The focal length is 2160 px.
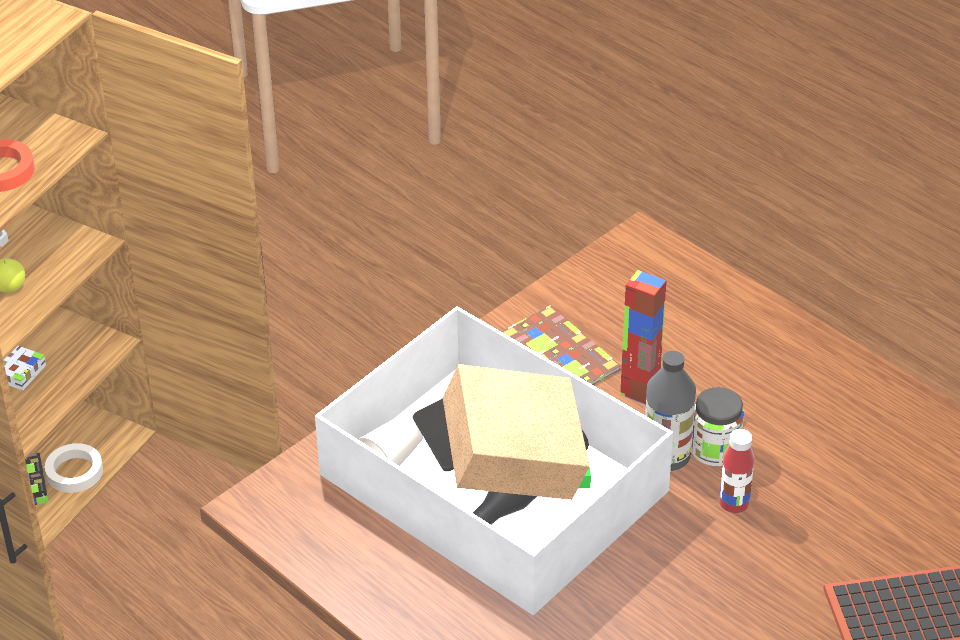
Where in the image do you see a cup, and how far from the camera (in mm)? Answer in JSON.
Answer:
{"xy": [395, 439], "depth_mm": 3064}

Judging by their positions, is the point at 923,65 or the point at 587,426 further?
the point at 923,65

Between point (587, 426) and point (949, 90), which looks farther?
point (949, 90)

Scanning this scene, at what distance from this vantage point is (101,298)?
4.109m

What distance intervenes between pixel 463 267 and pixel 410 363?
1.525 metres

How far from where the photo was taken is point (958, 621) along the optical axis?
9.421 feet

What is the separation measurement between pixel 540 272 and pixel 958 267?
0.899 metres

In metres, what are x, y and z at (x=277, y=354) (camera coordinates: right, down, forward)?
(-0.419, 0.071, 4.465)

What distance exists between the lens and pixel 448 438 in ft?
9.947

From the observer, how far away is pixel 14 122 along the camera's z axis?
3.815 metres

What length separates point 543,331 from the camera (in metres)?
3.308

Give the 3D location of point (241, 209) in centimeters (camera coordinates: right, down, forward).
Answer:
(-41.3, -19.1, 373.8)

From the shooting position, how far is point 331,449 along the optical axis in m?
3.041

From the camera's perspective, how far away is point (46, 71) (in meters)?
3.773

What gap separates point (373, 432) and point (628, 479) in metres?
0.379

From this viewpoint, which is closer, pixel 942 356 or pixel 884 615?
pixel 884 615

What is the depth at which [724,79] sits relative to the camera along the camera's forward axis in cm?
515.3

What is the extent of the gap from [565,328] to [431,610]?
583 mm

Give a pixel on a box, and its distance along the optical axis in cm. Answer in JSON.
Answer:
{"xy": [515, 432], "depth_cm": 292.6}
